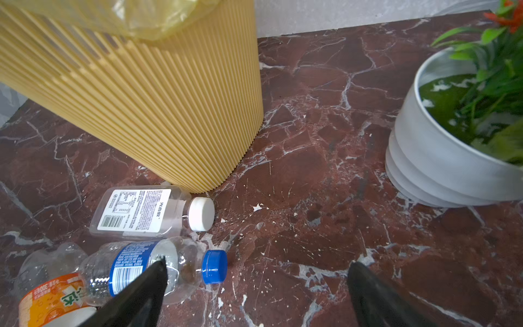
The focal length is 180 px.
Q1. How far is the blue screw cap laterally from where the fingertips are? (Unit: cm)
A1. Close to 4.0 centimetres left.

Q2. Work out how far the gripper fingertips are from the blue-capped bottle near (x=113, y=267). (Unit: cm)
A2. Around 18.2 centimetres to the blue-capped bottle.

Q3. Sideways move to line up with the white plant pot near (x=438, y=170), please. (Unit: cm)
A3. 15.6 centimetres right or so.

Q4. How far is the white plant pot from the tool's pointing line, up or down, in the wrist camera image? (Unit: cm)
A4. Go 1.4 centimetres up.

Q5. Distance of the white plant pot from the lens? (Unit: cm)
A5. About 15.4 centimetres from the camera.

Q6. How far must you still advance to be level with the blue screw cap? (Unit: cm)
A6. 7.1 centimetres ahead.

